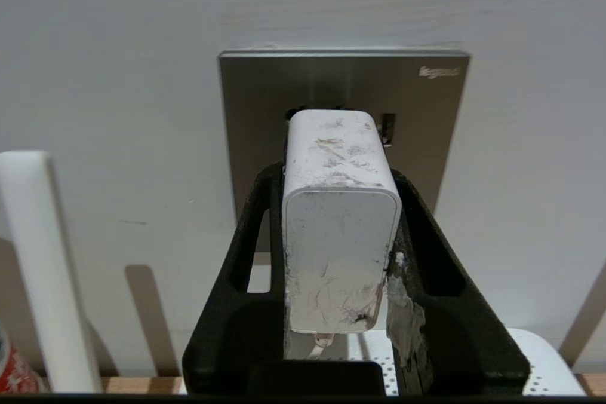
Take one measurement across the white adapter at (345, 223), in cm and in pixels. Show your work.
Physical size ≈ 3.0 cm
Opposite edges: (282, 222), (398, 225)
Apparent size = sqrt((398 - 282)^2 + (225 - 222)^2) = 116 px
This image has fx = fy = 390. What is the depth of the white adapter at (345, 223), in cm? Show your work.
Depth = focal length * physical size / apparent size = 390 * 3.0 / 116 = 10.1 cm
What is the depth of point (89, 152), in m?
0.157
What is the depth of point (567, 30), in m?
0.133
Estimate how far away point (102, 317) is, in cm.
21.0
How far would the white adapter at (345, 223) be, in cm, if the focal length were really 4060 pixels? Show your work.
Depth = focal length * physical size / apparent size = 4060 * 3.0 / 116 = 105.0 cm
